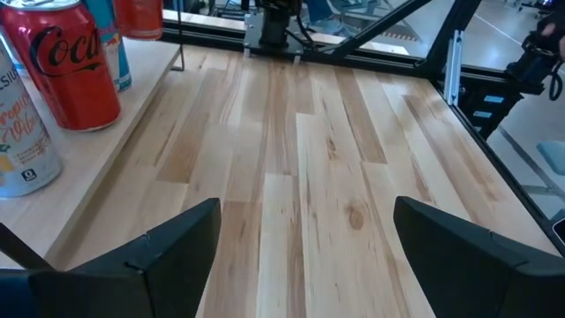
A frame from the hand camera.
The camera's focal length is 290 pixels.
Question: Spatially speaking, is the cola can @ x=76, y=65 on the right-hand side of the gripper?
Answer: No

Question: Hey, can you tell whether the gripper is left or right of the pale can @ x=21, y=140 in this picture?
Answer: Right

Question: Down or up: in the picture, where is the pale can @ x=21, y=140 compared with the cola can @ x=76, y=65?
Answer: Down

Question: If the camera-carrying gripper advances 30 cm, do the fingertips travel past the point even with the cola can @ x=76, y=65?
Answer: Yes

